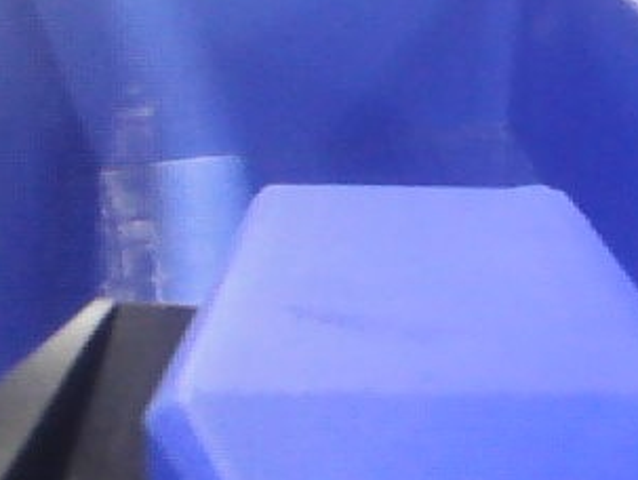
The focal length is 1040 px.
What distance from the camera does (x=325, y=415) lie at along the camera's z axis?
73mm

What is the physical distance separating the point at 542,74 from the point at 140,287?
28.0 cm

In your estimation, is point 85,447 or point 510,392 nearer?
point 510,392

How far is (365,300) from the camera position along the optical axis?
0.298 feet

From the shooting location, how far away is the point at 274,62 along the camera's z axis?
68.6cm

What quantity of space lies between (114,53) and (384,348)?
0.618 meters

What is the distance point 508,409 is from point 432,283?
2.2 centimetres

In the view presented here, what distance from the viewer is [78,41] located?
664mm

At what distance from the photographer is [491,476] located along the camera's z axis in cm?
6.8

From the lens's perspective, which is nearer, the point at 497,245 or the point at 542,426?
the point at 542,426

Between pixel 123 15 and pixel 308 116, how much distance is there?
13.8cm

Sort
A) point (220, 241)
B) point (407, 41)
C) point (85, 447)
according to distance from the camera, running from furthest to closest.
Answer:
point (407, 41) → point (220, 241) → point (85, 447)

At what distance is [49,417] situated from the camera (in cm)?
9.2

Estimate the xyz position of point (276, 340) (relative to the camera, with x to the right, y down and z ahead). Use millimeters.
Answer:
(-3, 8, 85)

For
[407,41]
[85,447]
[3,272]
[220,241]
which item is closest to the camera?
[85,447]

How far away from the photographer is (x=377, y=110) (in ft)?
2.336

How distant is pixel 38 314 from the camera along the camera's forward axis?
1.788 ft

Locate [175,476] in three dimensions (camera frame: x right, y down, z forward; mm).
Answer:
(-9, 15, 71)

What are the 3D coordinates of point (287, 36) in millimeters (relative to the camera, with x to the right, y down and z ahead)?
(-21, -133, 678)

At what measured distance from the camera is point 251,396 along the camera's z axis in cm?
7.5

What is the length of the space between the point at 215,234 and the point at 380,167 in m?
0.125

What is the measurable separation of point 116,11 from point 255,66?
9.4cm

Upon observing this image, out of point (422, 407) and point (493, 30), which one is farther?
point (493, 30)
